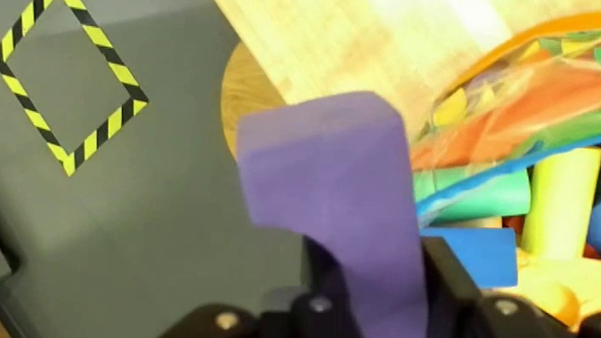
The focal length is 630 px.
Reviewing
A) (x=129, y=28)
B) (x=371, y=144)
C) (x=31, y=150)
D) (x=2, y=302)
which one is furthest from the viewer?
(x=2, y=302)

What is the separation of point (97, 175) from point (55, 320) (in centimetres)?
73.0

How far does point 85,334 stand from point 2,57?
1.07m

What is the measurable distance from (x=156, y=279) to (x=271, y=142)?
2.07 meters

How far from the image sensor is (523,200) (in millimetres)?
425

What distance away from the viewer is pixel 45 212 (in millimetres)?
2263

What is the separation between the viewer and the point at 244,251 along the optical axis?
1.94m

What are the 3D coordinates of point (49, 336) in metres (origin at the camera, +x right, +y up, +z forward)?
(-1.029, -0.687, 2.475)

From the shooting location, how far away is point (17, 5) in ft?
6.59

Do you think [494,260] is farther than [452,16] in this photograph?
No

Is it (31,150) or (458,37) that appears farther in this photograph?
(31,150)

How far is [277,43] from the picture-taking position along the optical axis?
0.61 meters

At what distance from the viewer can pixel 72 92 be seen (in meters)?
2.03

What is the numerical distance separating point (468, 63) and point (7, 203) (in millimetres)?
2206

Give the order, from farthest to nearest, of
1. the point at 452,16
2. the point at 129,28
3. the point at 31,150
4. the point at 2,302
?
the point at 2,302, the point at 31,150, the point at 129,28, the point at 452,16

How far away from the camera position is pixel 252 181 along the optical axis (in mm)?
152

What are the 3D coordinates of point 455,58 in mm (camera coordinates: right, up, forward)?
(132, 94, 554)

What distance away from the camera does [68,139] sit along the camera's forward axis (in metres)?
2.10

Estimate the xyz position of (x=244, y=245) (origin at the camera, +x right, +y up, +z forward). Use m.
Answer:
(-0.175, -0.239, 1.935)

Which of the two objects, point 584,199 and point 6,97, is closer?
point 584,199

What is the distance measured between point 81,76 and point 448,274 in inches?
79.47

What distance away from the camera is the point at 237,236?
6.351 ft
